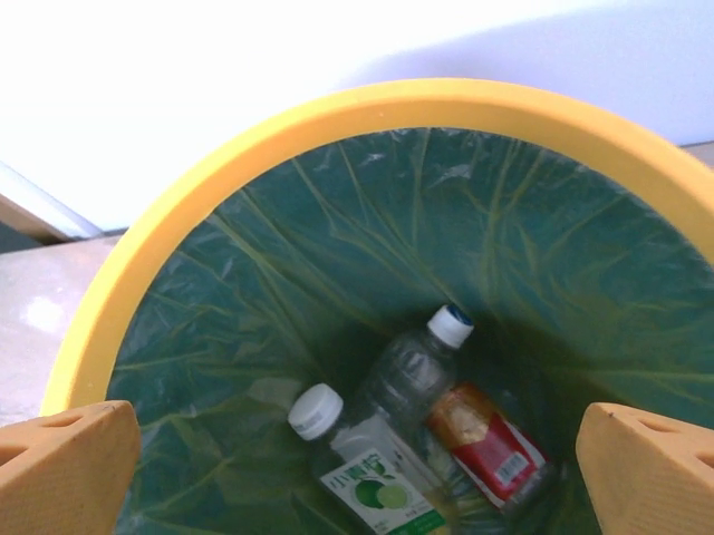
Question: Which of these is closer to the viewer: the point at column 278, row 449 or the point at column 648, row 154?
Answer: point at column 648, row 154

Question: Which of the point at column 161, row 269 and the point at column 550, row 118 is at the front, depth-wise?
Answer: point at column 550, row 118

Question: The point at column 600, row 518 is it farther from camera than the point at column 441, row 501? Write 1 for yes and 0 for no.
Answer: 0

Question: please estimate depth for the point at column 582, row 435
Give it in cm.
Answer: 9.2

